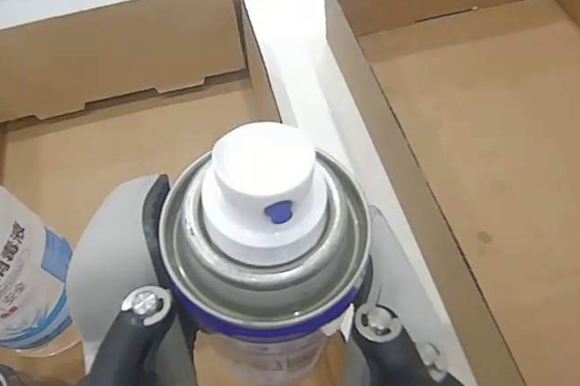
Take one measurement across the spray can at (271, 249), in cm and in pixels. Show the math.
Actual span ≈ 5.0 cm
Edges: (189, 311), (357, 187)
Span in pixels = √((357 − 189)² + (311 − 187)²) = 209 px
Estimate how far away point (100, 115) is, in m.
0.340
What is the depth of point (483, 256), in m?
0.261
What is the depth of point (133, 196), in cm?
12.0
